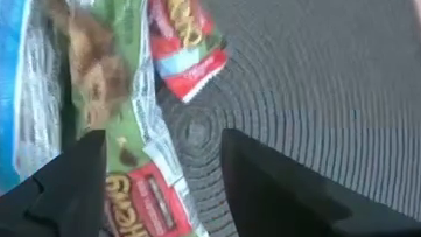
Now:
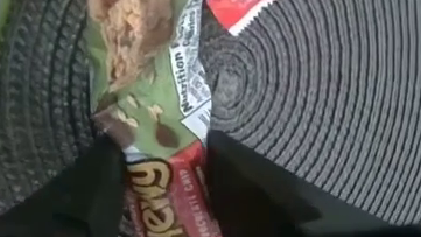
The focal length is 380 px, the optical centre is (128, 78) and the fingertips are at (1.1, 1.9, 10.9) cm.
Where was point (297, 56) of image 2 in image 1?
[248, 105]
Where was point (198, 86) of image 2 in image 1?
[157, 124]
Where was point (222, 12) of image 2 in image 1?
[178, 85]
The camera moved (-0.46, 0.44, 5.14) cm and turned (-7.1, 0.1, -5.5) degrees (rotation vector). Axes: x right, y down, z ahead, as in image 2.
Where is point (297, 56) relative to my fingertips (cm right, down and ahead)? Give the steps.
Same point in image 1: (248, 105)
Lens distortion: small
Without the rotation = (248, 105) rotated by (7.1, -0.1, 5.5) degrees = (246, 69)
Disparity in x = 246 - 297 = -51 px
Pixels from centre = 246 - 128 = 118 px
Depth = (focal length × move right - pixels from centre × move ahead) / disparity = (380 × (-0.46) - 118 × 5.14) / (-51) = (-174.8 - 606.52) / (-51) = -781.32 / (-51) = 15.3 cm
Right of the camera = (x - centre x) × depth / focal length = (297 - 128) × 15.3 / 380 = 6.8 cm
Down from the camera = (y - centre y) × depth / focal length = (56 - 78) × 15.3 / 380 = -0.9 cm
From the fingertips = (right, down, depth) - fingertips = (6.8, -0.9, 15.3) - (1.1, 1.9, 10.9) = (5.7, -2.8, 4.4) cm
Is that point where the fingertips would close? no
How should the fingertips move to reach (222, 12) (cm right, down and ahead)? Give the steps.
Same point in image 1: (178, 85)
Lens distortion: small
Without the rotation = (178, 85) rotated by (7.1, -0.1, 5.5) degrees = (179, 43)
Disparity in x = 179 - 222 = -43 px
Pixels from centre = 179 - 128 = 51 px
Depth = (focal length × move right - pixels from centre × move ahead) / disparity = (380 × (-0.46) - 51 × 5.14) / (-43) = (-174.8 - 262.14) / (-43) = -436.94 / (-43) = 10.2 cm
Right of the camera = (x - centre x) × depth / focal length = (222 - 128) × 10.2 / 380 = 2.5 cm
Down from the camera = (y - centre y) × depth / focal length = (12 - 78) × 10.2 / 380 = -1.8 cm
From the fingertips = (right, down, depth) - fingertips = (2.5, -1.8, 10.2) - (1.1, 1.9, 10.9) = (1.4, -3.7, -0.7) cm
Is that point where the fingertips would close? no
